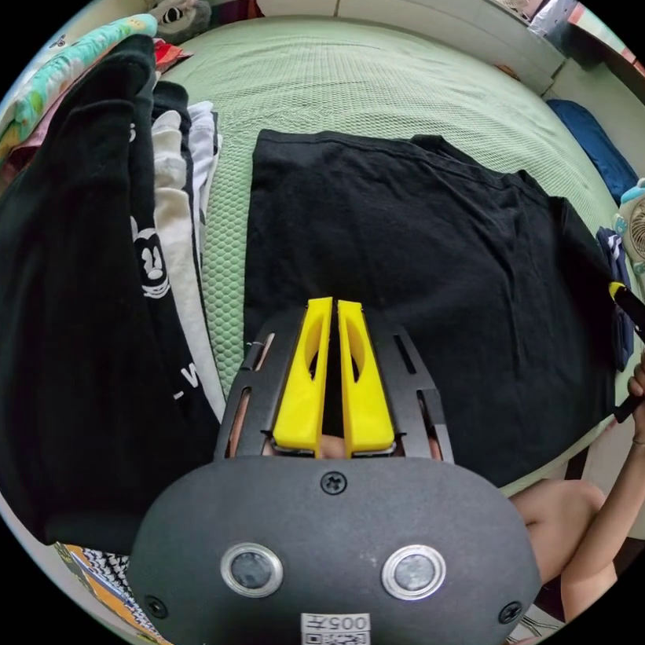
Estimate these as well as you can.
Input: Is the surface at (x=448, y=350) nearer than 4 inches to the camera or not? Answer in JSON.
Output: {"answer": false}
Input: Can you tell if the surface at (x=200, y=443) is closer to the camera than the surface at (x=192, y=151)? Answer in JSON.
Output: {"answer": true}
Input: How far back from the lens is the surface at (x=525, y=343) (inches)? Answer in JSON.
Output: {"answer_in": 6.5}
